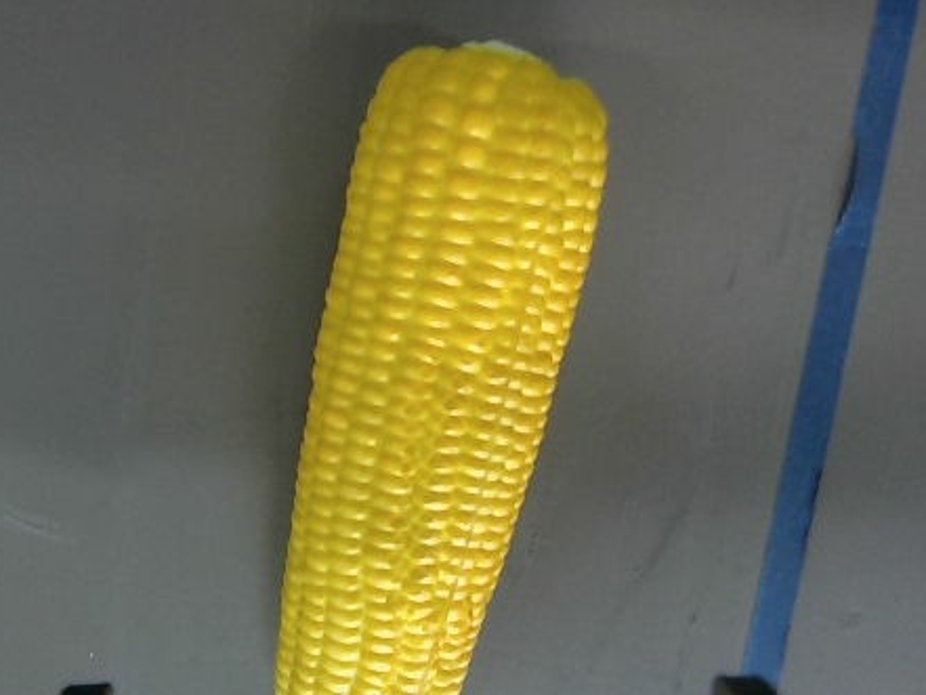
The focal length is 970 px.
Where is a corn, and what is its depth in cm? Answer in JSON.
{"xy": [475, 192], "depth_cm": 18.1}
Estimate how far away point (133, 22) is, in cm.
21.9
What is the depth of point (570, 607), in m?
0.241
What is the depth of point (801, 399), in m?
0.234
